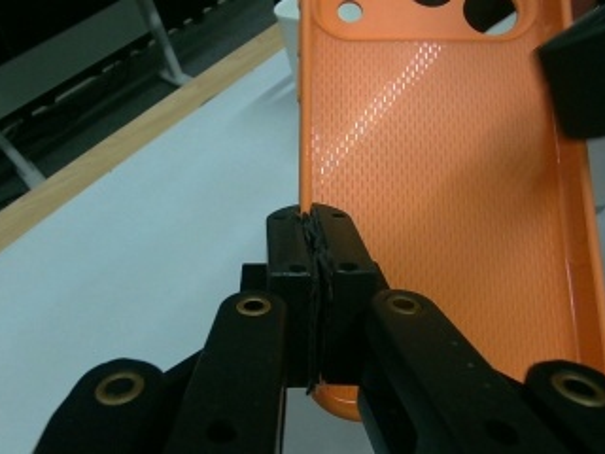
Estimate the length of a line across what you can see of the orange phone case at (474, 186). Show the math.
Actual span ≈ 6.7 cm
Endpoints: (301, 197), (589, 179)
Span in the image = √((589 - 301)² + (197 - 179)²) = 289 px
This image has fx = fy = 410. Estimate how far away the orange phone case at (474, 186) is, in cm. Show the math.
Distance from the camera = focal length · actual span / span in the image = 410 · 6.7 / 289 = 9.5 cm
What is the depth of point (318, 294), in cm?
7.7
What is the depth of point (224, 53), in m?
1.961
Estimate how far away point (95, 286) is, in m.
0.312
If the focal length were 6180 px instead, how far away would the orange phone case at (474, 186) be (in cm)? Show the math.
Distance from the camera = focal length · actual span / span in the image = 6180 · 6.7 / 289 = 143.3 cm
